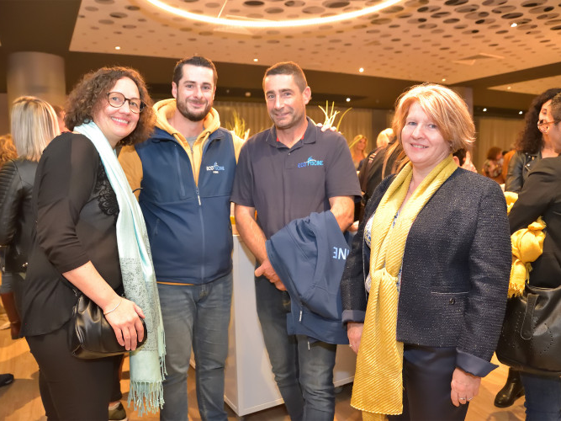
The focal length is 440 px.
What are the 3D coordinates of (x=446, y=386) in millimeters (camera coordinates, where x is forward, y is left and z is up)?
(1397, -524, -555)

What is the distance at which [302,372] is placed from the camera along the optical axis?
6.40ft

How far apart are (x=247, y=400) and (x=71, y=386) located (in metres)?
1.31

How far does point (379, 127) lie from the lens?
1511 cm

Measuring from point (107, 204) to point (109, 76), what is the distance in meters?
0.47

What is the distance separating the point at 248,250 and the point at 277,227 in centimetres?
44

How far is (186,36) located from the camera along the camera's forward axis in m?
6.77

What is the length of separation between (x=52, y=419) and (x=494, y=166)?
7315 millimetres

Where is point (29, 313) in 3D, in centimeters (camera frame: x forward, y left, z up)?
(136, 78, -32)

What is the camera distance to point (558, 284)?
175 centimetres

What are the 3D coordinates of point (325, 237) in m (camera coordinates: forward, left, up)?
(1.82, -0.19, -0.11)

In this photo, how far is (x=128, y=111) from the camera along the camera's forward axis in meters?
1.55

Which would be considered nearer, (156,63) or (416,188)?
(416,188)

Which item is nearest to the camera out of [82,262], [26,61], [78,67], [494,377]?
[82,262]

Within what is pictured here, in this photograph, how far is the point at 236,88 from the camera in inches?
431

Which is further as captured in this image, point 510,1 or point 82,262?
point 510,1

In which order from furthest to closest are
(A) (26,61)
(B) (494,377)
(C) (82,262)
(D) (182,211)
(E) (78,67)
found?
(E) (78,67) > (A) (26,61) > (B) (494,377) > (D) (182,211) > (C) (82,262)

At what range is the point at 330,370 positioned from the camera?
1925 mm

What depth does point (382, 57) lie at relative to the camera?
27.9 feet

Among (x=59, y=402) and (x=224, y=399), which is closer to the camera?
(x=59, y=402)

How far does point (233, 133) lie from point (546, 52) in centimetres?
861

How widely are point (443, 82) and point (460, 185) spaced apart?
10.8m

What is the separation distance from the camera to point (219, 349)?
205cm
